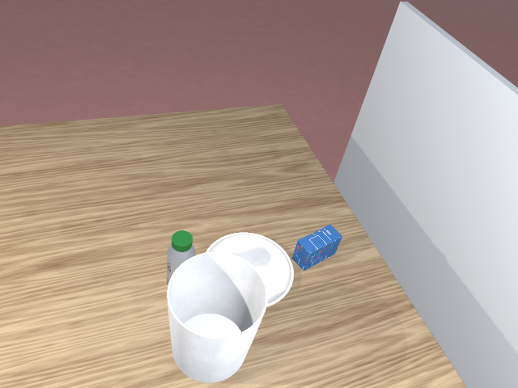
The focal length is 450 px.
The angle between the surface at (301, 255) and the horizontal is 90 degrees.
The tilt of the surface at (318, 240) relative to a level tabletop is 0 degrees.
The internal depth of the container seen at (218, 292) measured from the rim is 13.9 cm.
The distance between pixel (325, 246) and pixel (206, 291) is 22.5 cm.
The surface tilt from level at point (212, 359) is 87 degrees.
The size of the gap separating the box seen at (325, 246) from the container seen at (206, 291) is 15.3 cm.
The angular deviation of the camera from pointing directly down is 46 degrees.
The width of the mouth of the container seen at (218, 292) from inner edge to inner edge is 12.0 cm.
